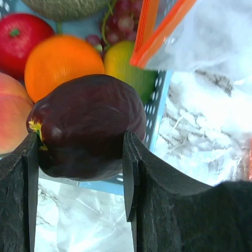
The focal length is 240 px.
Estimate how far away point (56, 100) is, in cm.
13.6
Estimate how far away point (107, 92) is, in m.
0.140
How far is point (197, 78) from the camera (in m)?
0.308
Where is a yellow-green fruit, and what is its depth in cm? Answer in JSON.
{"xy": [133, 73], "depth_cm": 24.2}
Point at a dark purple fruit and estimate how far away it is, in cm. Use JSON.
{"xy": [87, 124], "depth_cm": 13.0}
